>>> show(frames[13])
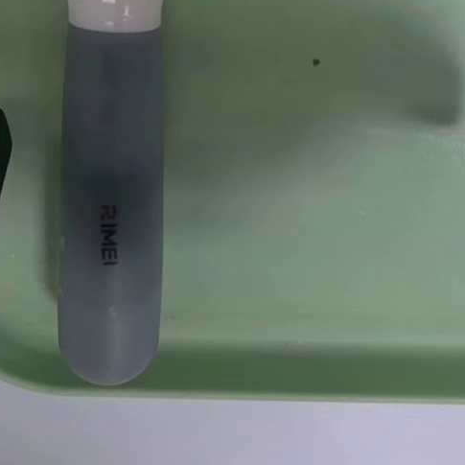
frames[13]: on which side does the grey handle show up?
left
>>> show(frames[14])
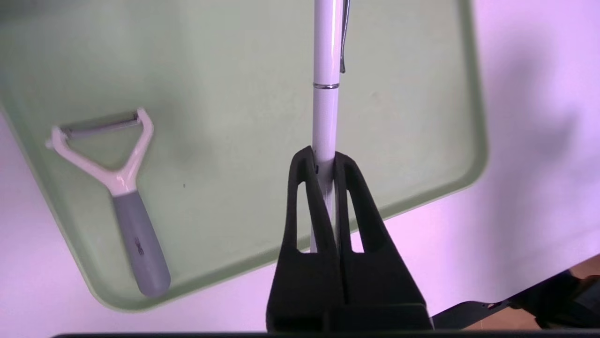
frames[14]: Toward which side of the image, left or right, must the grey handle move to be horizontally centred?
right
